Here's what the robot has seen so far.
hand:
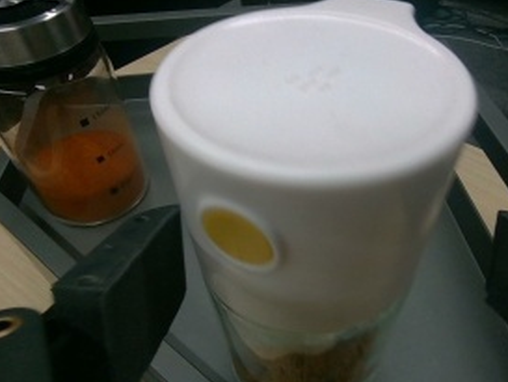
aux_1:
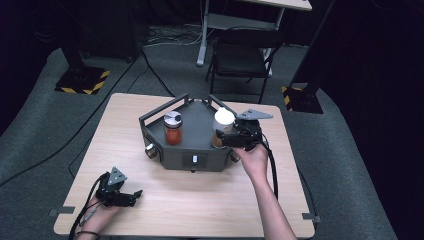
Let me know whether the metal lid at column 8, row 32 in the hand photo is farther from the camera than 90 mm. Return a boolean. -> true
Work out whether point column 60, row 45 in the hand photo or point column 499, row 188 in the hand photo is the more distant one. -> point column 499, row 188 in the hand photo
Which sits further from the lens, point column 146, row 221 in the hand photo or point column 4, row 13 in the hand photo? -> point column 4, row 13 in the hand photo
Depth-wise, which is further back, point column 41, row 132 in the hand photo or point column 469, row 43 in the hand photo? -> point column 469, row 43 in the hand photo
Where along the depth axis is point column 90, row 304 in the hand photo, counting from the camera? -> 66 mm
